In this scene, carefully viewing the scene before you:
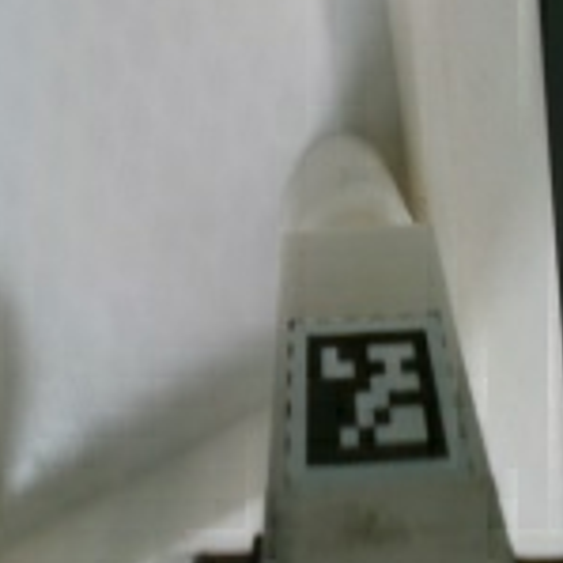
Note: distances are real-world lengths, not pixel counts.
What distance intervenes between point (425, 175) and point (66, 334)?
3.71 inches

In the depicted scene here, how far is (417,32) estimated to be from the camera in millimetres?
121

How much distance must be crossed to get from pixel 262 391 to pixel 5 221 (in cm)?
6.8

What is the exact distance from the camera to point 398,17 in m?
0.14

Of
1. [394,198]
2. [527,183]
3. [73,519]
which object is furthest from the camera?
[73,519]

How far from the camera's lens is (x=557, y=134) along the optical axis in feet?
0.51

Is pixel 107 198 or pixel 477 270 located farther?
pixel 107 198

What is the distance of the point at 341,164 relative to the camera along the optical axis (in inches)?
5.88

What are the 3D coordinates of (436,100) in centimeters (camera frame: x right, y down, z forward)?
(3.3, -2.2, 12.3)

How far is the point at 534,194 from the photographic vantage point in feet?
0.42

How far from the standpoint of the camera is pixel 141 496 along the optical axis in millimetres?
167

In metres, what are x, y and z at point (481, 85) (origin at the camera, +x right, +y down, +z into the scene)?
(0.042, -0.023, 0.122)

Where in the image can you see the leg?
(375, 375)

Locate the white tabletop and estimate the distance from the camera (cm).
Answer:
[103, 130], 15.0 cm

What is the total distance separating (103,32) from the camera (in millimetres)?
146

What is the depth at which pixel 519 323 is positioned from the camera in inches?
5.24

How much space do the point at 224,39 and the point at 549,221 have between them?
0.08m

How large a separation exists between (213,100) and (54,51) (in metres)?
0.04

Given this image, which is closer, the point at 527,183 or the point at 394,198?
the point at 527,183
